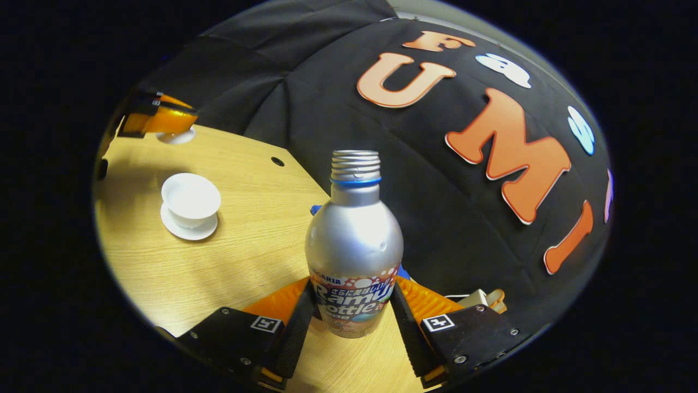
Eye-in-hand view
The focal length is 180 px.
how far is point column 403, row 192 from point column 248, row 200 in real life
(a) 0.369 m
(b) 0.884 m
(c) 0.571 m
(a)
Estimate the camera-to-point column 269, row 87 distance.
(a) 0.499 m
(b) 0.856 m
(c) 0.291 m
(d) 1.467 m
(a)
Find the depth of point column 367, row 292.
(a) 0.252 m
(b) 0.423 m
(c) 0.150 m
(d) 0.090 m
(d)
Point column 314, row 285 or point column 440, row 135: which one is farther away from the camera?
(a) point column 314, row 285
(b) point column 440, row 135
(b)
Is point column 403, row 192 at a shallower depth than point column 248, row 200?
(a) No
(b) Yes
(a)
